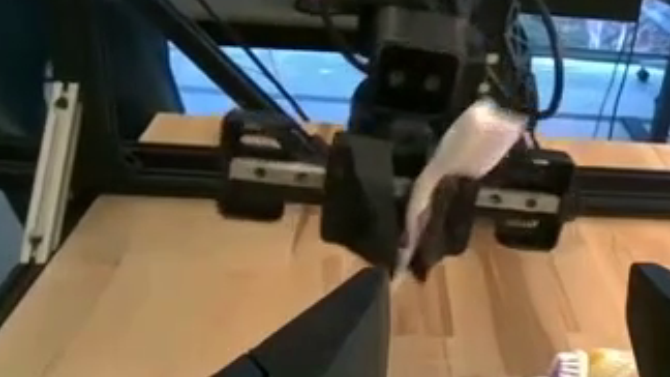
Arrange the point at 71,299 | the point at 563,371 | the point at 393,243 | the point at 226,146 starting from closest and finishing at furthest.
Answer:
1. the point at 563,371
2. the point at 393,243
3. the point at 226,146
4. the point at 71,299

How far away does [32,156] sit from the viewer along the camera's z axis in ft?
2.210

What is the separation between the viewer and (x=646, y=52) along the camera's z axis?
3166mm

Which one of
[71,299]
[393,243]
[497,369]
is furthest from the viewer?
[71,299]

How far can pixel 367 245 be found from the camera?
0.296m

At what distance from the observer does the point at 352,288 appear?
0.096 m

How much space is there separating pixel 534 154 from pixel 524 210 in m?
0.033

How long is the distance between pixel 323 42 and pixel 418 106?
647 mm

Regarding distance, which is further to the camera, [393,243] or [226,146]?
[226,146]

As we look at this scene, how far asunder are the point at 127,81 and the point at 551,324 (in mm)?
453

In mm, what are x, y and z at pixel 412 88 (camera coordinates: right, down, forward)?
(41, -51, 340)

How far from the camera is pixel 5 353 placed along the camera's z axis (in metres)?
0.482

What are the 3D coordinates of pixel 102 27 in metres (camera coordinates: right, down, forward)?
(-0.187, -0.133, 0.591)

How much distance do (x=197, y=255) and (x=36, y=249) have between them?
0.121 m

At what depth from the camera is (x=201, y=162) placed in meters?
0.684

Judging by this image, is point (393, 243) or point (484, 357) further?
point (484, 357)

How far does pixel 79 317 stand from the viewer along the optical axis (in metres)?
0.513

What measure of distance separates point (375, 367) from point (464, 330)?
0.424m

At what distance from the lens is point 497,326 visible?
501 millimetres

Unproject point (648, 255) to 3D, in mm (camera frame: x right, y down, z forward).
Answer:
(288, 63, 578)

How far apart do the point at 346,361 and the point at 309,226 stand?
54.0 centimetres

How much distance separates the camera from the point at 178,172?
2.184 feet

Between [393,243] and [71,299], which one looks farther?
[71,299]
